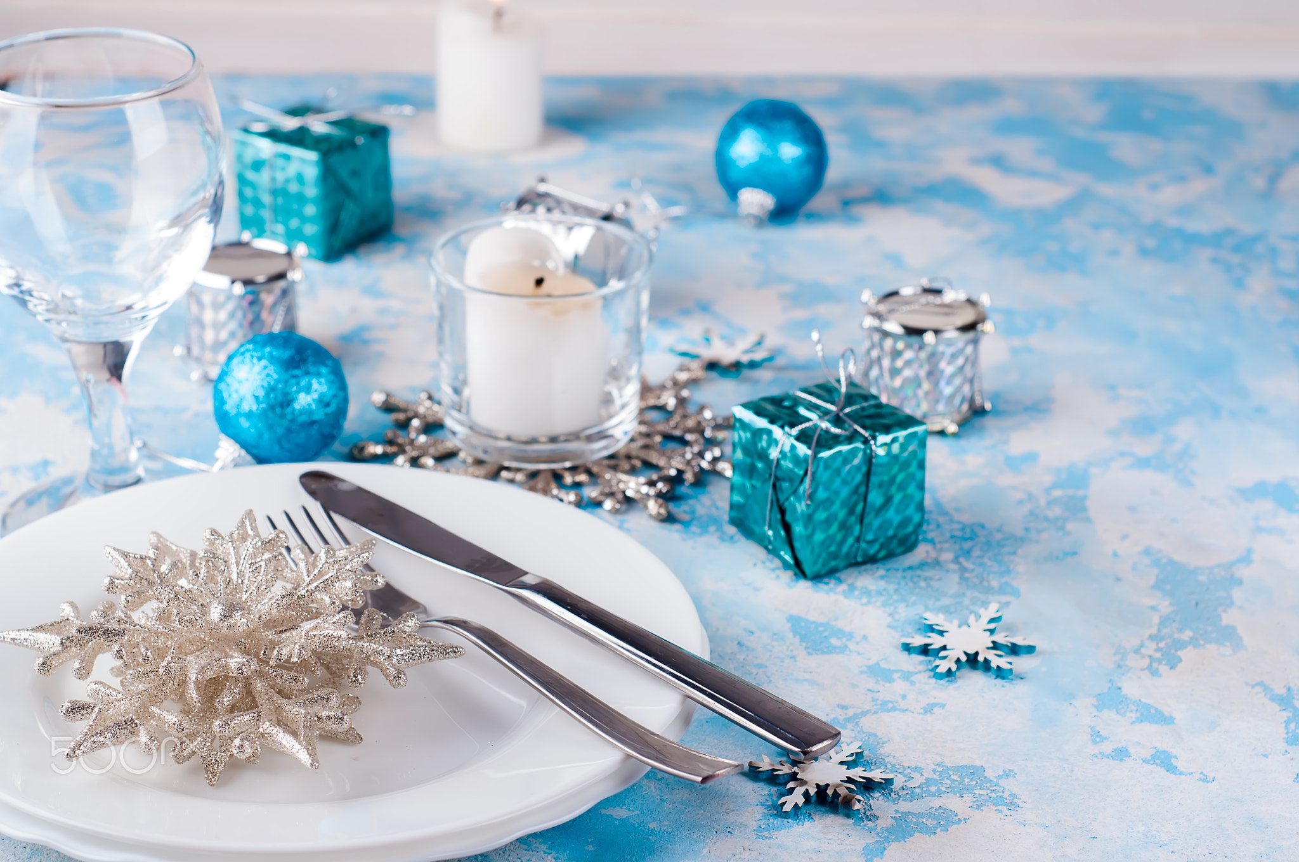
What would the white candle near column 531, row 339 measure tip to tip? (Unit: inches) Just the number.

3.0

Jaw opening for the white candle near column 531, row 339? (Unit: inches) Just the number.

2.0

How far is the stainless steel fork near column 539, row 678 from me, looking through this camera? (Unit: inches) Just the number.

21.2

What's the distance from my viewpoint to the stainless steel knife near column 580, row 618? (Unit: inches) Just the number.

22.1

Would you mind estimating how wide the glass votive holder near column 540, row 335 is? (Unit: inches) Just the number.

2.9

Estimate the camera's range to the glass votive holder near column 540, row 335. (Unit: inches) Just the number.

26.3

